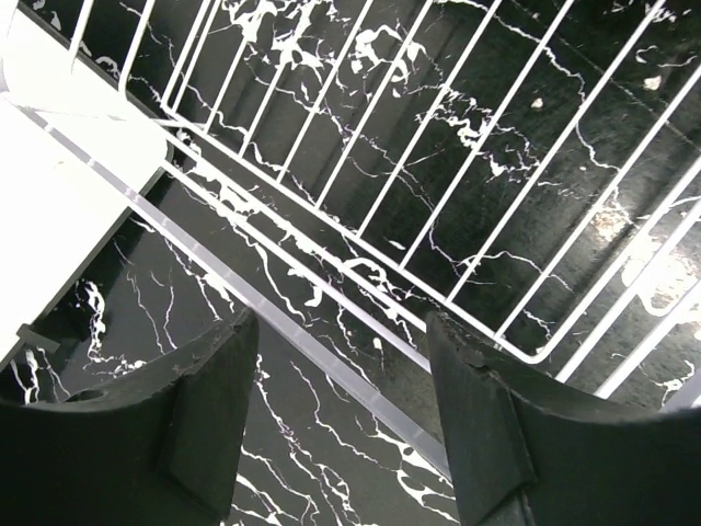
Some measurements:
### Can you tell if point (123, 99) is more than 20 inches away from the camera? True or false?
false

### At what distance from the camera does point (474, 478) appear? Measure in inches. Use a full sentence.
Along the camera's viewing axis, point (474, 478) is 3.9 inches out.

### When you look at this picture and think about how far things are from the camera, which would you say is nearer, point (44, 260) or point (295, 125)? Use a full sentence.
Comparing point (44, 260) with point (295, 125), the nearer to the camera is point (295, 125).

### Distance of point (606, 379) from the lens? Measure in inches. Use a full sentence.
From the lens, point (606, 379) is about 8.2 inches away.

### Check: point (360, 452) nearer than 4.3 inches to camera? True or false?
false

